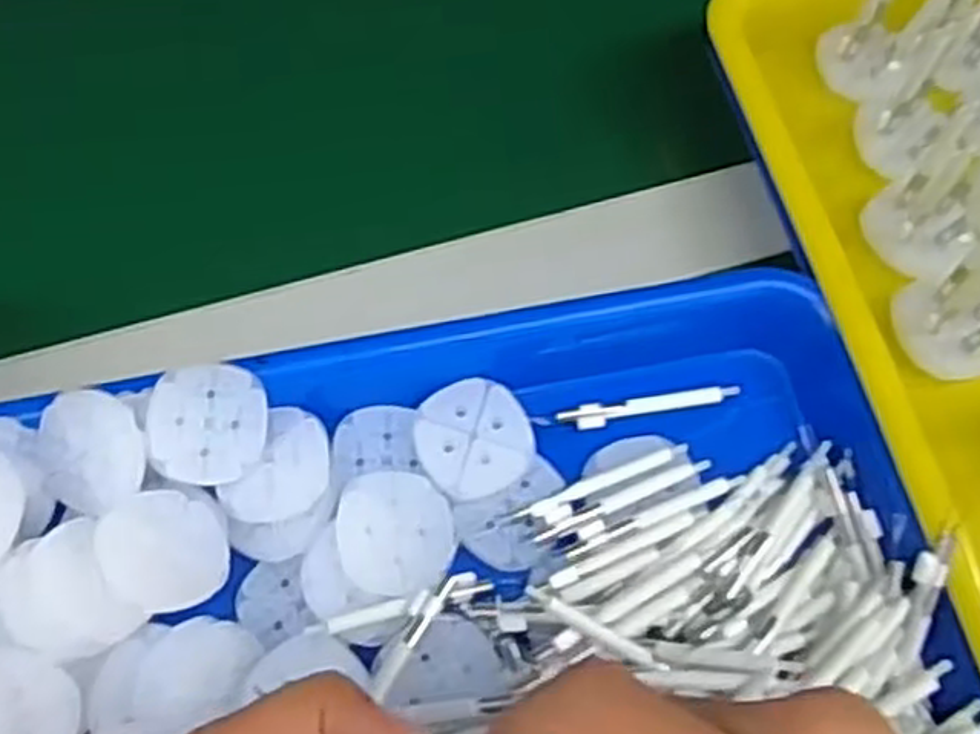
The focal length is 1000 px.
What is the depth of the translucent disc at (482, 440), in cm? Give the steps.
Edge pixels: (474, 378), (474, 502)
Actual span ≈ 3.9 cm
Span in pixels = 502 - 378 = 124 px
Depth = focal length · actual span / span in pixels = 1000 · 3.9 / 124 = 31.5 cm
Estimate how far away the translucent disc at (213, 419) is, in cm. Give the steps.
Edge pixels: (144, 426), (268, 426)
Actual span ≈ 3.8 cm
Span in pixels = 268 - 144 = 124 px
Depth = focal length · actual span / span in pixels = 1000 · 3.8 / 124 = 30.6 cm
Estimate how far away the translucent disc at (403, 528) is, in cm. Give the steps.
Edge pixels: (395, 470), (395, 599)
Actual span ≈ 3.9 cm
Span in pixels = 599 - 470 = 129 px
Depth = focal length · actual span / span in pixels = 1000 · 3.9 / 129 = 30.2 cm
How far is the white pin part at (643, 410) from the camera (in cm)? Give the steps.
Edge pixels: (547, 422), (738, 394)
Actual span ≈ 6.4 cm
Span in pixels = √((738 - 547)² + (422 - 394)²) = 193 px
Depth = focal length · actual span / span in pixels = 1000 · 6.4 / 193 = 33.2 cm
